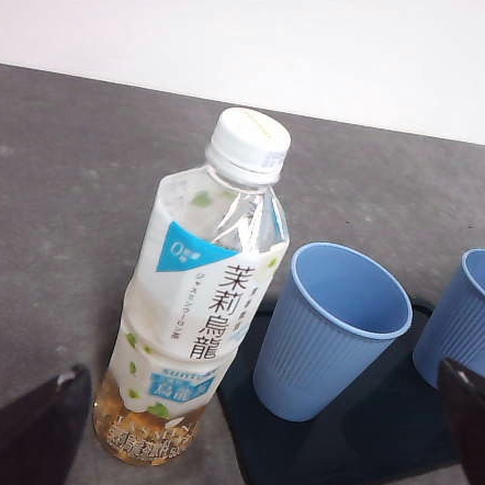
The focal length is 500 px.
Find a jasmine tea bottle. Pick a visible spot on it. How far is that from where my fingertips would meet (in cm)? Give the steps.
Where the fingertips would meet: at (270, 376), depth: about 12.3 cm
Jasmine tea bottle: at (196, 320), depth: about 22.2 cm
Ahead = object depth - fingertip depth = 22.2 - 12.3 = 9.9 cm
Right of the fingertips: about -3.2 cm
Down from the fingertips: about -0.1 cm
Straight-line distance = sqrt(ahead^2 + right^2 + down^2) = sqrt(9.9^2 + (-3.2)^2 + (-0.1)^2) = 10.4 cm
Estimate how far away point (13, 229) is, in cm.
40.8
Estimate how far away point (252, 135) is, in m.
0.19
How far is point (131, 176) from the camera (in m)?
0.53
